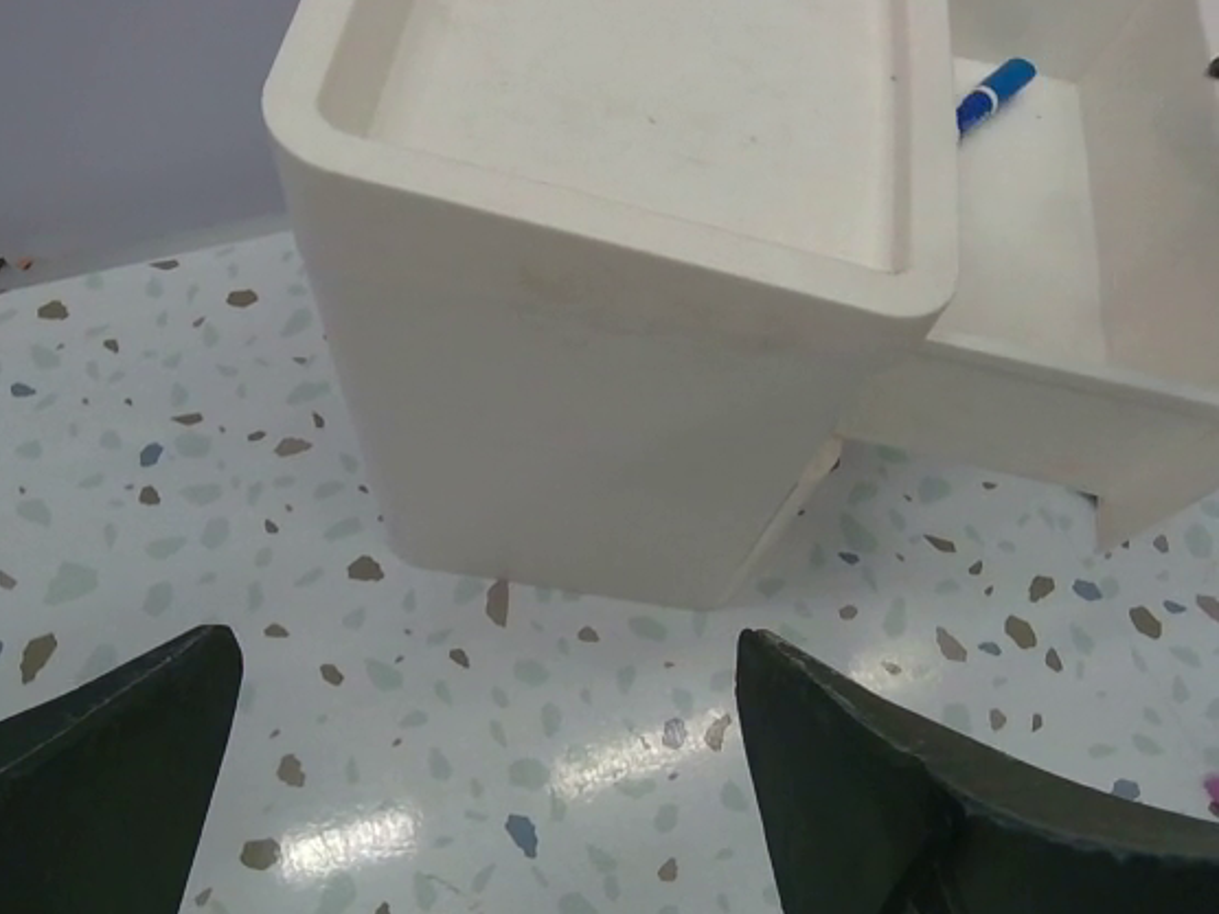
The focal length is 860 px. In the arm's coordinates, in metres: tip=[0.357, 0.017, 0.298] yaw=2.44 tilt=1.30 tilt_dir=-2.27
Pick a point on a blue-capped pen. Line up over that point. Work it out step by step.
Blue-capped pen: at (992, 95)
Going straight down, the gripper lands at: (509, 825)
Error right in the picture ≈ 0.224 m
Error up in the picture ≈ 0.299 m
Picture right, in the arm's axes = (cos(yaw), sin(yaw)) = (cos(2.44), sin(2.44)) = (-0.764, 0.645)
Picture up, in the arm's axes = (-sin(yaw), cos(yaw)) = (-0.645, -0.764)
Move = error right · picture right + error up · picture up = 0.224 · (-0.764, 0.645) + 0.299 · (-0.645, -0.764) = (-0.364, -0.084) m
Goal = tip + move = (0.357, 0.017) + (-0.364, -0.084) = (-0.007, -0.067) m
Length of the move = √((-0.364)² + (-0.084)²) = 0.374 m
Already lined up (within 0.02 m)? 0.374 ≥ 0.02, so no
